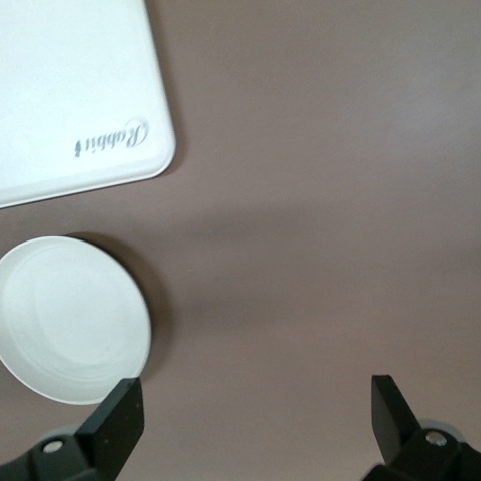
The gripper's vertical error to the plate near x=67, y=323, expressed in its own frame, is 61 millimetres down.
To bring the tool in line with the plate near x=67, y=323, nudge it left.
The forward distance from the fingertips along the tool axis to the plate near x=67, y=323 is 263 millimetres.
